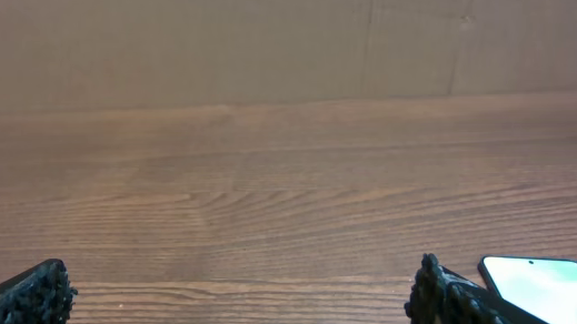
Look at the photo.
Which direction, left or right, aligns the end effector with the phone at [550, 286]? right
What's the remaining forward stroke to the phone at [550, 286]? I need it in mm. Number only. 125
